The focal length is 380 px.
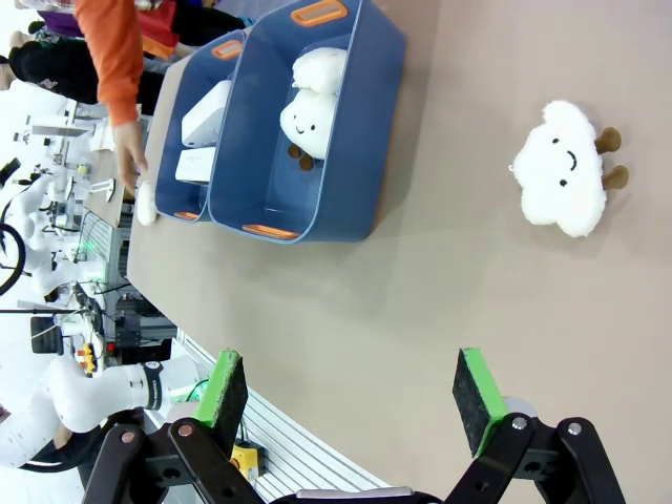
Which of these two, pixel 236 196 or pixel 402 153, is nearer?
pixel 402 153

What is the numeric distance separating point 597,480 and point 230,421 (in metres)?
0.11

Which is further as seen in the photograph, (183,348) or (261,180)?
(183,348)

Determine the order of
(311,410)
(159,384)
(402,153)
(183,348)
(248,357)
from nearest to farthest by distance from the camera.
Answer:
1. (402,153)
2. (311,410)
3. (248,357)
4. (159,384)
5. (183,348)

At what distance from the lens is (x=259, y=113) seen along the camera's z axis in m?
0.47

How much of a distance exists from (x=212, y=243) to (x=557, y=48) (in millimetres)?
569

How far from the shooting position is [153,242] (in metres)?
0.81

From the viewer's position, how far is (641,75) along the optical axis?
0.716 feet

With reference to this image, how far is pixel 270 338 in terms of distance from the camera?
1.671ft

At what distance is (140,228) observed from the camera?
88.6 centimetres

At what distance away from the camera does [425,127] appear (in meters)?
0.36

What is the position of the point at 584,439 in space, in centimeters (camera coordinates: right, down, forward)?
(7.0, 5.1, 8.2)

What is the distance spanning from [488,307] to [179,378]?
0.81 meters

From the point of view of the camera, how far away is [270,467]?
28.56 inches

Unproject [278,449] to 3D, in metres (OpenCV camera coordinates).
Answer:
(-0.119, 0.395, 0.710)

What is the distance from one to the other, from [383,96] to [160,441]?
36.0cm

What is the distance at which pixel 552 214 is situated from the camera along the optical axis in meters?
0.25

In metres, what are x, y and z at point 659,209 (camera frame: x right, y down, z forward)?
(0.250, -0.038, 0.215)

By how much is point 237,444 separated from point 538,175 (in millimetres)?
779

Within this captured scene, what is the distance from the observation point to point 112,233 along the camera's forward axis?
1605mm

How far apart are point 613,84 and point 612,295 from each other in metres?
0.18

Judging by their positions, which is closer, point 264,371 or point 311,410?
point 311,410

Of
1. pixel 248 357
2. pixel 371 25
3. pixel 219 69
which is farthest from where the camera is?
pixel 219 69
